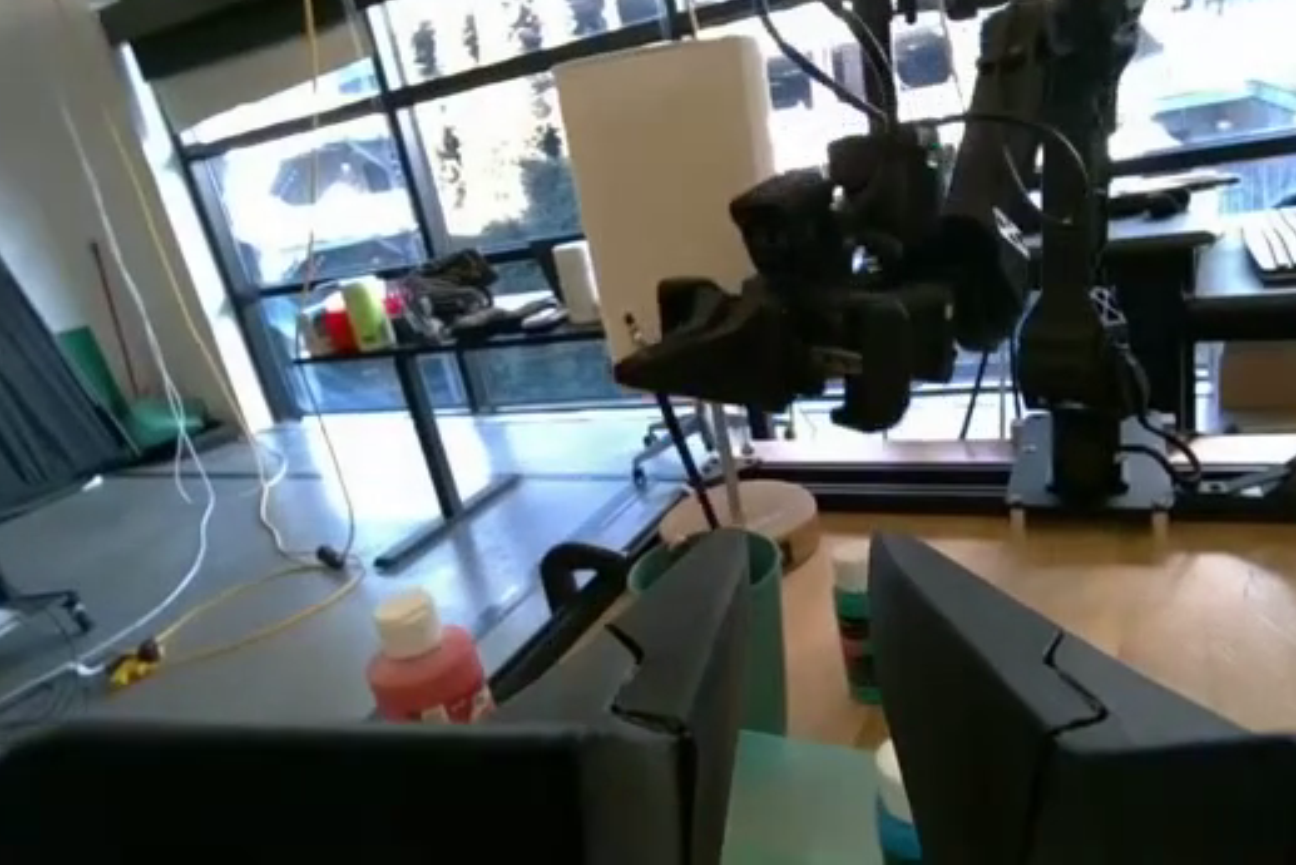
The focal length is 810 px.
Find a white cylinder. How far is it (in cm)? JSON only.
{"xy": [567, 274], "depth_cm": 225.3}
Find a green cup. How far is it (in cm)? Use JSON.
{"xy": [768, 635], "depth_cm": 44.0}
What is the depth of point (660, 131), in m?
0.56
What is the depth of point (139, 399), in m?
4.38
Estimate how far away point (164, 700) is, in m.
2.26
